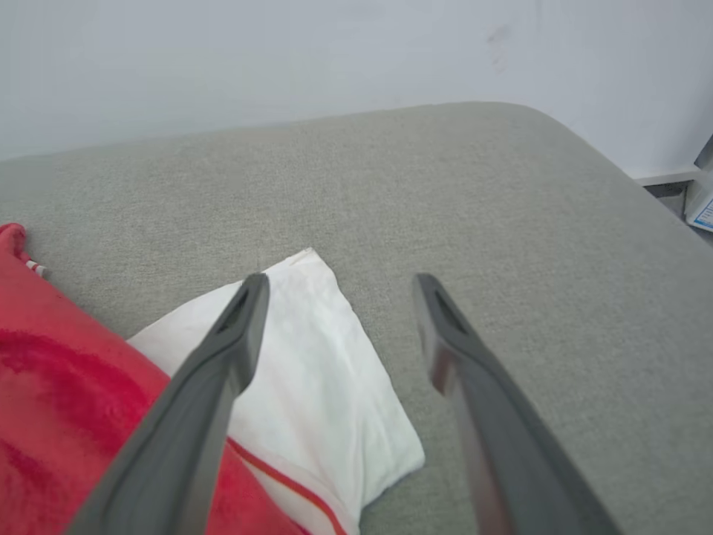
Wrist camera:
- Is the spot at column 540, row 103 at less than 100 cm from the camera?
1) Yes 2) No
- 1)
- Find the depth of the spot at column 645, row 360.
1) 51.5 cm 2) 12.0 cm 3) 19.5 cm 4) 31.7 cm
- 3)
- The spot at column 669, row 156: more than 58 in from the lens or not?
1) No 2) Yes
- 1)
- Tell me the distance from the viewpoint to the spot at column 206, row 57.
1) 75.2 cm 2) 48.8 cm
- 2)
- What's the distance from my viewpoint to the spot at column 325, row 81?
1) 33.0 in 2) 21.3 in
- 2)
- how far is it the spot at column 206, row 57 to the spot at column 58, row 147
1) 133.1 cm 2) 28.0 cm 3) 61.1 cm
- 2)
